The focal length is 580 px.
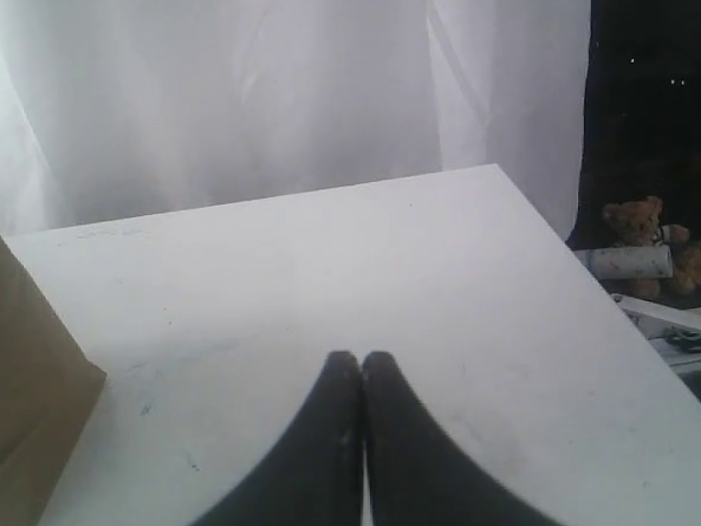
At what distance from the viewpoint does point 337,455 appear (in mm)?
81

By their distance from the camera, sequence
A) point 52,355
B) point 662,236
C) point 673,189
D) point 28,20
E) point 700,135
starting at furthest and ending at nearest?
point 700,135 > point 673,189 > point 662,236 > point 28,20 > point 52,355

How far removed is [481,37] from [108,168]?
49.4cm

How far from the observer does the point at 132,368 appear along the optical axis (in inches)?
19.06

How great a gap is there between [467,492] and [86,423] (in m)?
0.433

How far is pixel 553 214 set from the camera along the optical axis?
2.754 feet

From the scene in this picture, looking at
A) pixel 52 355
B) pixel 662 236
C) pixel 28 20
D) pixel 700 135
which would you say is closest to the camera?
pixel 52 355

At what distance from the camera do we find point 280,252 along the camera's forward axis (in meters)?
0.603

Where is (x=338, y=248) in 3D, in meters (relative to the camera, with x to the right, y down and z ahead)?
(-0.012, -0.015, 0.598)

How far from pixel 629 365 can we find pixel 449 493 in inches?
16.05

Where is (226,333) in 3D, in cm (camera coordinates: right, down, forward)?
(-10.7, 6.1, 50.7)

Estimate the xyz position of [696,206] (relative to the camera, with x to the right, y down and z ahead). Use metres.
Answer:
(0.918, -0.151, 1.556)

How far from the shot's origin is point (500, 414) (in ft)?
1.327

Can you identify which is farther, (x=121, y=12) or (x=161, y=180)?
(x=161, y=180)

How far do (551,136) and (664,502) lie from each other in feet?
1.762

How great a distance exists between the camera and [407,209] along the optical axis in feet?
2.126

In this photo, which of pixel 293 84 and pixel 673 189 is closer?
pixel 293 84

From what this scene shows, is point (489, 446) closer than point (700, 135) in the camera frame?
Yes

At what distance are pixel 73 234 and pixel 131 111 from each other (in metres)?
0.163

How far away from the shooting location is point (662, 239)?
1411mm

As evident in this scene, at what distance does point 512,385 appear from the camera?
1.390ft

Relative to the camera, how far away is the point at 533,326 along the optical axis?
47.2 centimetres

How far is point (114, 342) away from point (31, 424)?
15.9cm
